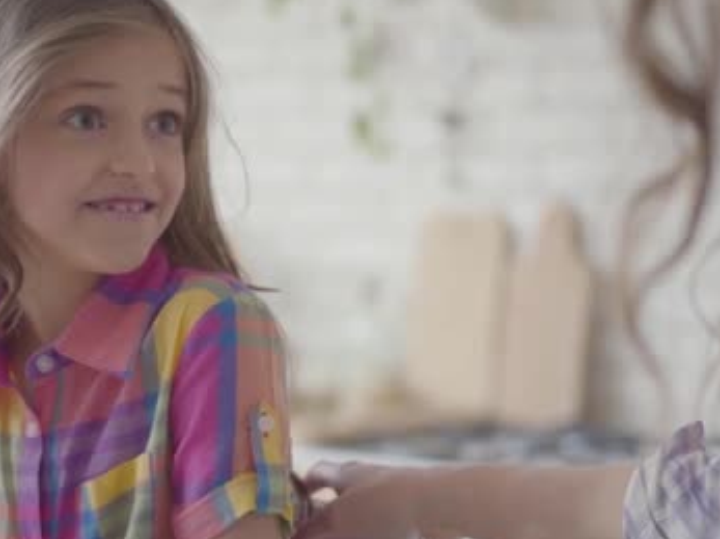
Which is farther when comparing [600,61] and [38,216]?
[600,61]

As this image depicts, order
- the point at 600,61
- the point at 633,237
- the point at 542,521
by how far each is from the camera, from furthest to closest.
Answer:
the point at 600,61, the point at 542,521, the point at 633,237

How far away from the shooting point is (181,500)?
125cm

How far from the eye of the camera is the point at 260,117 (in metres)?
3.41

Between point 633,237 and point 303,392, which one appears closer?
point 633,237

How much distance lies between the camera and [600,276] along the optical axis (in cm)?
310

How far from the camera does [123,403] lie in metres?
1.29

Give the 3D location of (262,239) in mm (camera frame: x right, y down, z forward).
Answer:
(-195, -60, 3452)

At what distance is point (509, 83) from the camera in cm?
313

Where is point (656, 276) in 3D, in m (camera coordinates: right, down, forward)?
(0.11, 0.00, 0.64)

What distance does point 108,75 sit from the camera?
4.31 ft

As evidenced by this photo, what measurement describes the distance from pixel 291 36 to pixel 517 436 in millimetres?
919

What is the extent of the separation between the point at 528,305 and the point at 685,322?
281 mm

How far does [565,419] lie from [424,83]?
2.21ft

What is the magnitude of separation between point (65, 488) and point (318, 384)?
6.46 ft

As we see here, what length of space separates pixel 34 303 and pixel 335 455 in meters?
1.28

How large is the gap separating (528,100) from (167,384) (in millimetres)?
1930

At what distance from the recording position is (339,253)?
3.37 metres

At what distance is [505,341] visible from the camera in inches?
123

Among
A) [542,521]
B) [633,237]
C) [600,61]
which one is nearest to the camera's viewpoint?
[633,237]

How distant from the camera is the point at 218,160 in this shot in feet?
10.7

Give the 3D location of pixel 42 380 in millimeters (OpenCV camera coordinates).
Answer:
(-247, 86, 1336)
